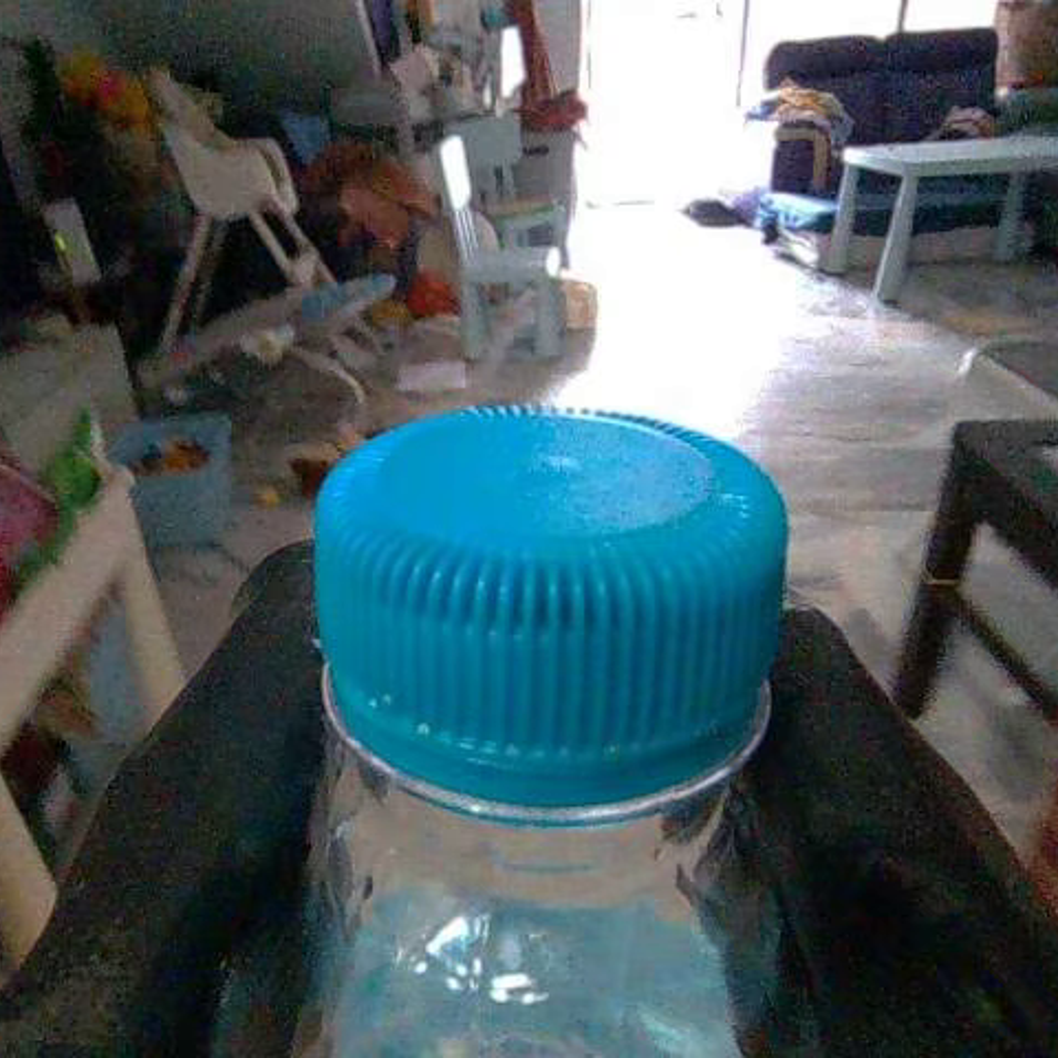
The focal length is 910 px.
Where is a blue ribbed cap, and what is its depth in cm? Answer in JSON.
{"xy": [547, 585], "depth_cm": 5.7}
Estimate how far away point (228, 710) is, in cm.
6.8
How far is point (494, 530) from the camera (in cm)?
6.0
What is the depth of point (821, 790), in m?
0.07
